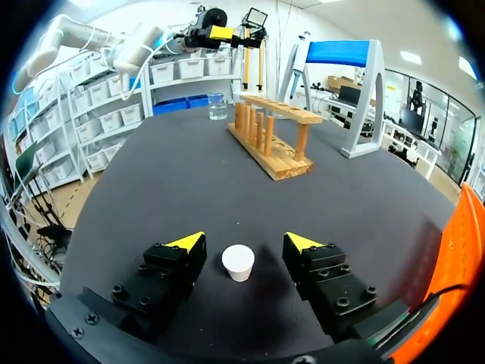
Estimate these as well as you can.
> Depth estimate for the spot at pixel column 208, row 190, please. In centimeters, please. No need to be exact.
approx. 19 cm
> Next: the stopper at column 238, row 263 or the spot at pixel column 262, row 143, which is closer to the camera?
the stopper at column 238, row 263
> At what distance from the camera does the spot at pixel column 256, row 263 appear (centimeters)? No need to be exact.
approx. 12 cm
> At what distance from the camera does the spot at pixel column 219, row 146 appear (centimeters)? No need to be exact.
approx. 30 cm
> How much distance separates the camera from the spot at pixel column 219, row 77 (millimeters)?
approx. 1606 mm
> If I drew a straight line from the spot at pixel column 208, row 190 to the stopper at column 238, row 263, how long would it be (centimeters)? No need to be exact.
approx. 12 cm
